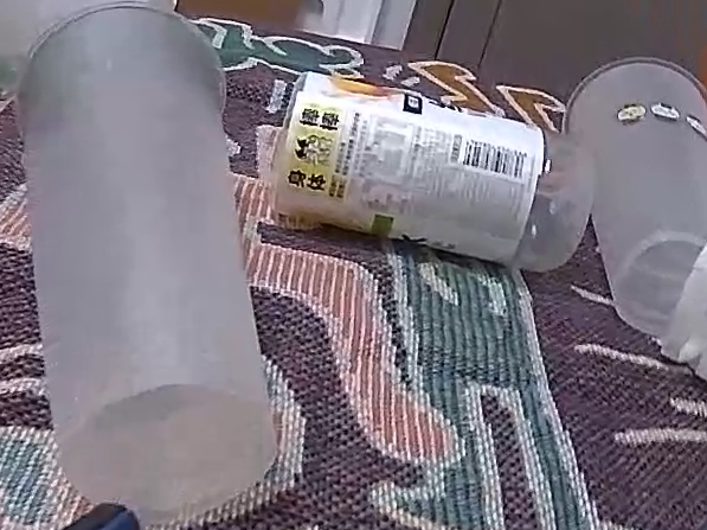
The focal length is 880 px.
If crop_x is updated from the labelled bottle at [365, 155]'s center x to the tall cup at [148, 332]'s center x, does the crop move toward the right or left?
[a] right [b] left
[b]
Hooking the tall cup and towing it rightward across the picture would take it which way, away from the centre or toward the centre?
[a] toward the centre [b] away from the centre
[a]
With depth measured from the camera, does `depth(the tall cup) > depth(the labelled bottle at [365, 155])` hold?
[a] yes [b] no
[b]
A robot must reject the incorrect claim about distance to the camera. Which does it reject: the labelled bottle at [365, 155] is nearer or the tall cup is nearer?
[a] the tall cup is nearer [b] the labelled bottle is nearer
[b]
